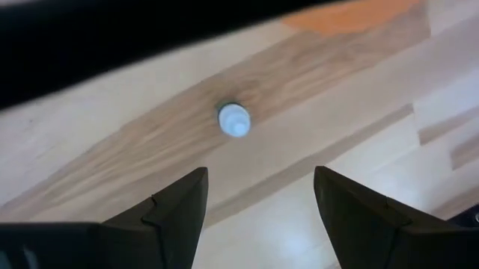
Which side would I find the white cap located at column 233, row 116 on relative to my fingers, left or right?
left
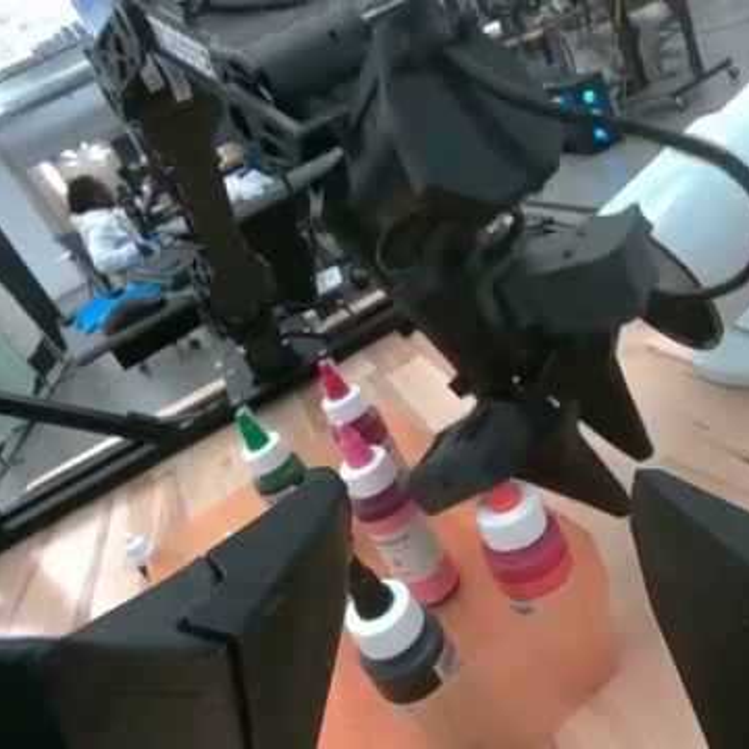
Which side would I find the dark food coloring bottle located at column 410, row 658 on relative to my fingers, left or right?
left
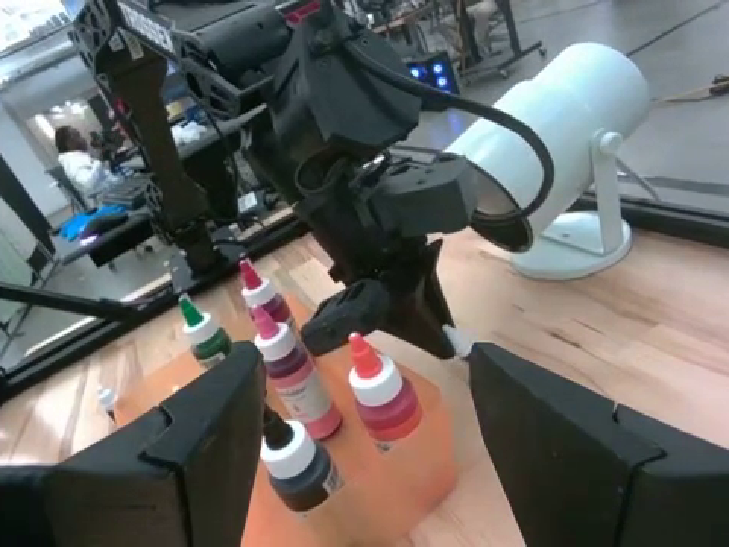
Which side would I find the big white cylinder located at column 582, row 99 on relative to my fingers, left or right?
right
